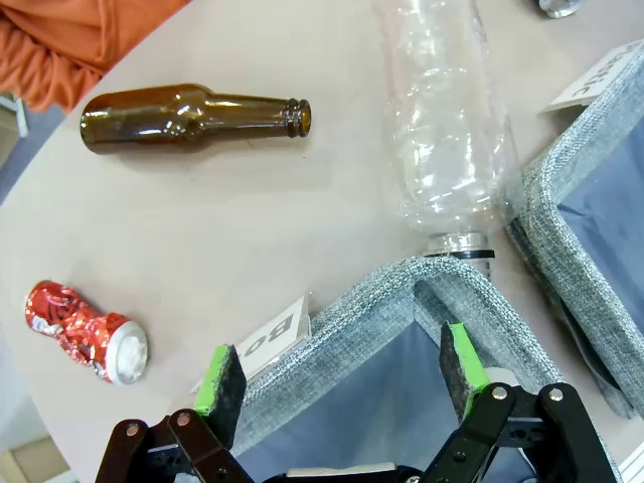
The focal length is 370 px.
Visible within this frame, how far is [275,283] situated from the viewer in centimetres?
25.6

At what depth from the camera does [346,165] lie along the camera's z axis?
10.07 inches

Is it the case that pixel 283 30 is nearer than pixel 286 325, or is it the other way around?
pixel 286 325

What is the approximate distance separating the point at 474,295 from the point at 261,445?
187 mm

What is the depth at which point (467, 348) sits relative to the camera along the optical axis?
0.116 m

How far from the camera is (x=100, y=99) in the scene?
0.787 ft

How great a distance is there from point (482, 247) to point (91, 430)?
370mm

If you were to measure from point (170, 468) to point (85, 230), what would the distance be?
28.1cm

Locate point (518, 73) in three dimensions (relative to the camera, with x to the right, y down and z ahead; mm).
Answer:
(158, -139, 241)

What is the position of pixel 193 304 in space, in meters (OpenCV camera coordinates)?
(-0.098, 0.044, 0.265)

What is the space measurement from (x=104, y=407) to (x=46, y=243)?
17.5 centimetres

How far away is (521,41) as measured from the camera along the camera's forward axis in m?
0.242

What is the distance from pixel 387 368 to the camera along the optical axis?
0.232 metres

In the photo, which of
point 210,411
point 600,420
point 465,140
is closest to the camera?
point 210,411

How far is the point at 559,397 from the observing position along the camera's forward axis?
0.082 metres

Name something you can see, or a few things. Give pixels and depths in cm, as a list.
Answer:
- Bottle basket [352,312]: 17.7 cm

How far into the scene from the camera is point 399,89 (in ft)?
0.620

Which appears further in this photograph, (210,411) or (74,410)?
(74,410)
